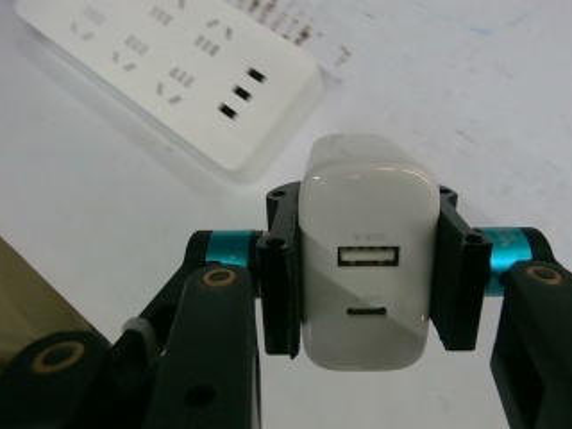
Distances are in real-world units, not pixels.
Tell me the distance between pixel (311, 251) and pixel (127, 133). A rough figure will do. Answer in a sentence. In the real scene, pixel (311, 251) and pixel (127, 133) are separated by 9 inches, point to point.
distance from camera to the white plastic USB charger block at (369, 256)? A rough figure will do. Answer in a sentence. The white plastic USB charger block at (369, 256) lies at roughly 4 inches from the camera.
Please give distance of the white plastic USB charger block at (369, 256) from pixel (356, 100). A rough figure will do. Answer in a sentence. The segment joining the white plastic USB charger block at (369, 256) and pixel (356, 100) has a length of 7 inches.
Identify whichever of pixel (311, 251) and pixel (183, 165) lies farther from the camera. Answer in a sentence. Of pixel (311, 251) and pixel (183, 165), the one with the larger depth is pixel (183, 165).
